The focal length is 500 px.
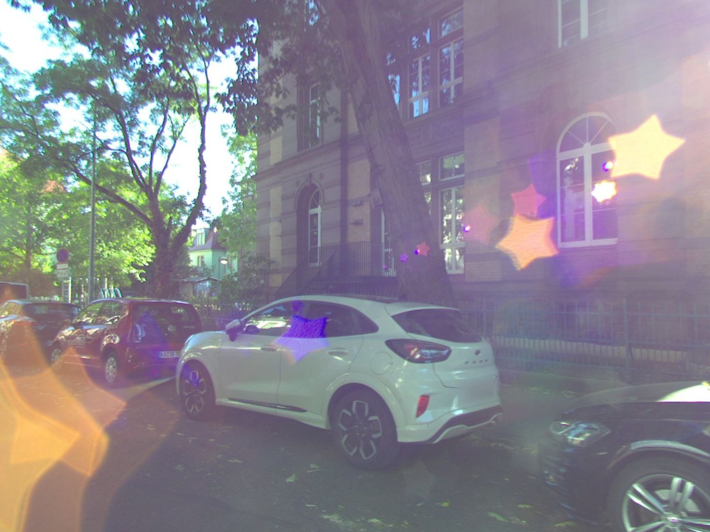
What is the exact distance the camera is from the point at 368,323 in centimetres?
475

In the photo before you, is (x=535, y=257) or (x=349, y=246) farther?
(x=349, y=246)

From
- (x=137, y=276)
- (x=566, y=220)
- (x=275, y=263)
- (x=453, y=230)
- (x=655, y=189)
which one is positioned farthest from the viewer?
(x=137, y=276)

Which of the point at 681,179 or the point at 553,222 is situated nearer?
the point at 681,179

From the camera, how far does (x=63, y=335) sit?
31.3 ft

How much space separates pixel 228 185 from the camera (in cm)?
3239

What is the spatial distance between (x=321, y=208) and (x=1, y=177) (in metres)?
22.8

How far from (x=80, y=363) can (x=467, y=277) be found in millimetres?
9377

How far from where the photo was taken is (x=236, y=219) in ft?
112

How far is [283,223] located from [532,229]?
37.3ft

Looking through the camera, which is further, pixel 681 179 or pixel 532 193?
pixel 532 193

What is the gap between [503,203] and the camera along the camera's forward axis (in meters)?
12.6

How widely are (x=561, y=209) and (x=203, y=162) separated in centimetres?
1332

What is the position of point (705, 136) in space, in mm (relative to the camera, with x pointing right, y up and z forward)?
(6623, 2374, 9481)

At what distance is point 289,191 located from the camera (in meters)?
20.5

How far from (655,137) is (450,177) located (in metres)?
5.73

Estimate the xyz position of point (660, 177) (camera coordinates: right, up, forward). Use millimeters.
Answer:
(6011, 1689, 9858)

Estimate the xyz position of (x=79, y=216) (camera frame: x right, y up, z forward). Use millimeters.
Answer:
(-12578, 2176, 22964)

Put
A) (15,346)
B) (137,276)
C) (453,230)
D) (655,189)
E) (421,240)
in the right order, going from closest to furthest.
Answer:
(421,240) → (655,189) → (15,346) → (453,230) → (137,276)

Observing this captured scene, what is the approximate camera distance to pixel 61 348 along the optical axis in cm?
951

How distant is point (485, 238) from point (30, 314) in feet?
36.2

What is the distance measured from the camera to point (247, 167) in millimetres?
32605

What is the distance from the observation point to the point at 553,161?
1198cm
